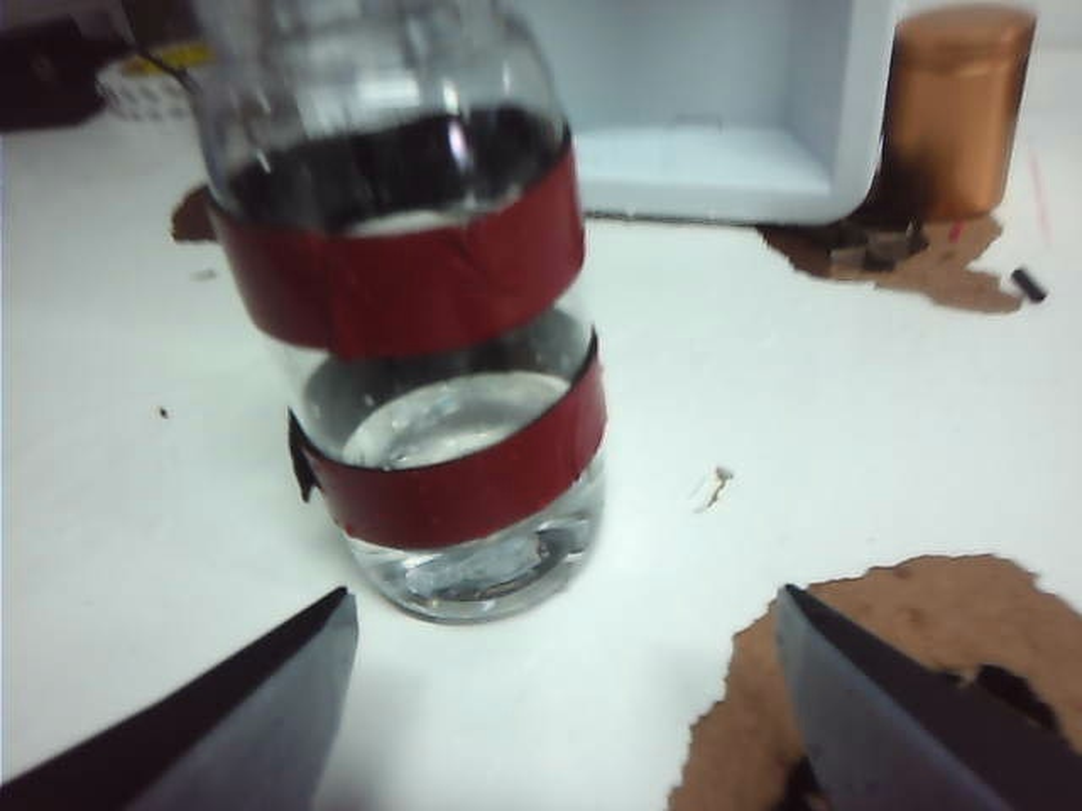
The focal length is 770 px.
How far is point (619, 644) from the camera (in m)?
0.169
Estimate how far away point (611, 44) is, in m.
0.334
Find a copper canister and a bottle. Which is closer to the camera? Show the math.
Copper canister: at (959, 54), depth ≈ 26.7 cm
Bottle: at (396, 215), depth ≈ 11.3 cm
Depths: 11.3 < 26.7
Closer: bottle
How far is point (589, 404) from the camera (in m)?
0.157
